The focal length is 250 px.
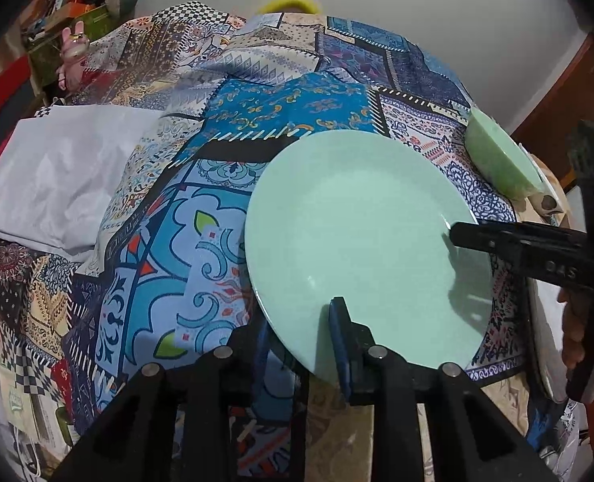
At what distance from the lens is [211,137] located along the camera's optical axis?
0.658 feet

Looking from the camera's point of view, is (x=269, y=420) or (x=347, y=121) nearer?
(x=269, y=420)

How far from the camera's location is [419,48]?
53.5cm

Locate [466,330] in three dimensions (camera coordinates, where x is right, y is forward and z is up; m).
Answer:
(0.112, 0.126, -0.059)

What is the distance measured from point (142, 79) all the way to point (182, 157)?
47.3cm

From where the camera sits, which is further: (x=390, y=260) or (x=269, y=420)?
(x=390, y=260)

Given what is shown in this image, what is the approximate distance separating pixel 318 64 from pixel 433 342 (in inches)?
18.63

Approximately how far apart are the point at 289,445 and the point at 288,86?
12.30 inches

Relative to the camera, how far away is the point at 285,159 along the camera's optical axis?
139 millimetres

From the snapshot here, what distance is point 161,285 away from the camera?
116 mm

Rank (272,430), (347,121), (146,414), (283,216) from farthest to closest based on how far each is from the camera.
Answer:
(347,121) → (283,216) → (272,430) → (146,414)

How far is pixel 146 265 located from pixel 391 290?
0.466 ft

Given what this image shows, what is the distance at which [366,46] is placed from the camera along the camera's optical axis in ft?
1.64

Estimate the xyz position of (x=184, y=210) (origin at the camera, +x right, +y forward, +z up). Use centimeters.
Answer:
(-7.1, 14.3, 1.9)

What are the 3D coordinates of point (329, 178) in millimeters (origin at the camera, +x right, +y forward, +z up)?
(20, 153, 40)

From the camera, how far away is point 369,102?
0.795 ft

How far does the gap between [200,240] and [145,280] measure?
0.04 metres

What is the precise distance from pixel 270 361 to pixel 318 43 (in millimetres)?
643

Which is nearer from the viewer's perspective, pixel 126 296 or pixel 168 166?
pixel 126 296

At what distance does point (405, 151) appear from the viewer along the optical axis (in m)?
0.17

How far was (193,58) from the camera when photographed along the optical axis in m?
0.48

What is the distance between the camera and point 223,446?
4.0 centimetres

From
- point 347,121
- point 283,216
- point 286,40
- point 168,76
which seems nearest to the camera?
point 283,216
